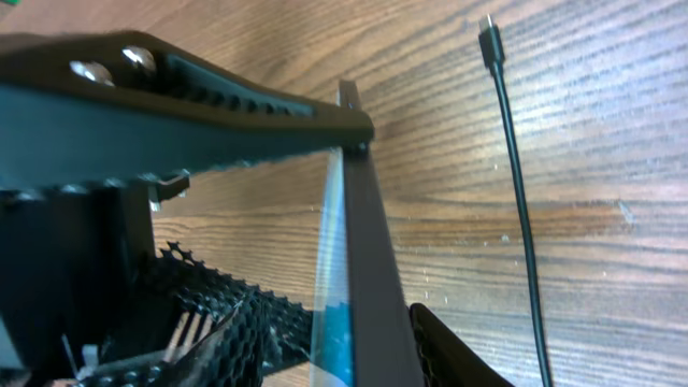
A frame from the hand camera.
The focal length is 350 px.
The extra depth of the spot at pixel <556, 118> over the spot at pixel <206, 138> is 11.5 cm.
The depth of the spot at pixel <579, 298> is 18.4 cm.
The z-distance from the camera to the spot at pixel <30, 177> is 6.1 cm.
